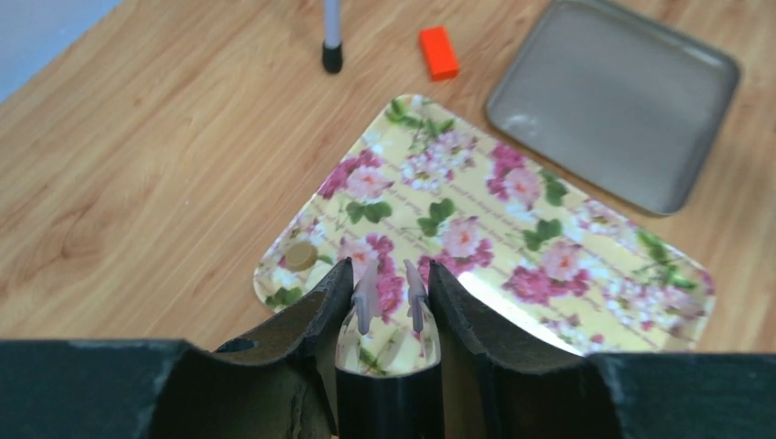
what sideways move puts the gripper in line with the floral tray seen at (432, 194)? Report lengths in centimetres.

Right: 3.2cm

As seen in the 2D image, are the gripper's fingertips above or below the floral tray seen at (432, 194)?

Below

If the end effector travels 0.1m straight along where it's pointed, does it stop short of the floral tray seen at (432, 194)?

Yes

